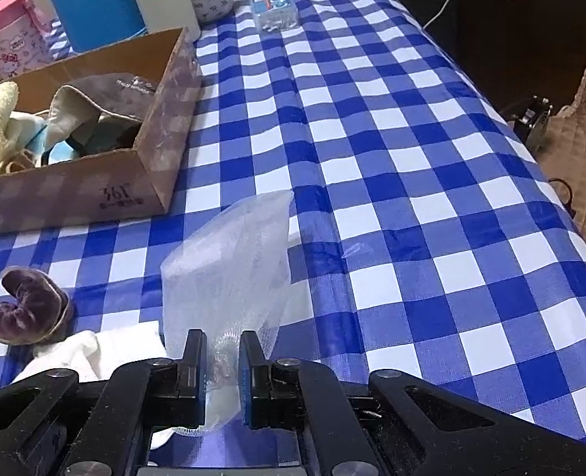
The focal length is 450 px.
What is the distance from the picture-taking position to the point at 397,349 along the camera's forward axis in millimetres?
246

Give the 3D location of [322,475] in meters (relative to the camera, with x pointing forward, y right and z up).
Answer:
(0.058, 0.005, -0.033)

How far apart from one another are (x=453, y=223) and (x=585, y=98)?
77.8 cm

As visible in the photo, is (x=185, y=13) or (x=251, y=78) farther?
(x=185, y=13)

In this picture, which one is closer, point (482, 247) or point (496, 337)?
point (496, 337)

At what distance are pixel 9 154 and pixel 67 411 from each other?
402mm

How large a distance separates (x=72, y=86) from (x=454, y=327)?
342 millimetres

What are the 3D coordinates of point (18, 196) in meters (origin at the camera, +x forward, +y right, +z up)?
(0.319, -0.220, 0.033)

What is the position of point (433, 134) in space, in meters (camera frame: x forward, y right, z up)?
(0.362, 0.119, 0.084)

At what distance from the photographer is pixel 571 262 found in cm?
26.2

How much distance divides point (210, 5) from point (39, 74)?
0.252m

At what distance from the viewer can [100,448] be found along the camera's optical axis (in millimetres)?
59

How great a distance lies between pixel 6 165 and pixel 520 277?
451 mm

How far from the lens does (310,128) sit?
38.9 cm

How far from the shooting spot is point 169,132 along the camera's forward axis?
35.9 cm

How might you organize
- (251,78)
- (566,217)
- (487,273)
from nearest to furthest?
(487,273) < (566,217) < (251,78)

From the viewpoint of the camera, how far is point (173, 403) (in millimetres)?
87

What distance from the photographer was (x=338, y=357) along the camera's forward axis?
24.7 centimetres

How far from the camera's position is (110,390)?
78 mm

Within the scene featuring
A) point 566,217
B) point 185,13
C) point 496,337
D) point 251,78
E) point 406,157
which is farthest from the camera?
point 185,13

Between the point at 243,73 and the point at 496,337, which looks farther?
the point at 243,73

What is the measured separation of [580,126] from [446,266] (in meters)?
0.798

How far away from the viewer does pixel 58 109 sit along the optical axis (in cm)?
34.3
